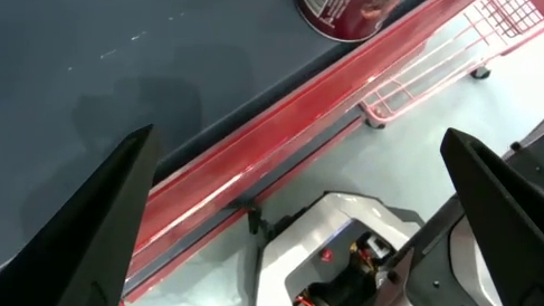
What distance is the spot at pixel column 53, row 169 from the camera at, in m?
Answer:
0.198 metres
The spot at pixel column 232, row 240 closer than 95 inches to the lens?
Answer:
Yes
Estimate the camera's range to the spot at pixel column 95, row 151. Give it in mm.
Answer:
204 millimetres
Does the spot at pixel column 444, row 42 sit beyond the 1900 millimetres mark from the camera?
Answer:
No
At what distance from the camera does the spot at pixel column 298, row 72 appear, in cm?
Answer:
24.0 centimetres
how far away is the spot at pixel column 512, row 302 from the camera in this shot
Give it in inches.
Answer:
3.7 inches
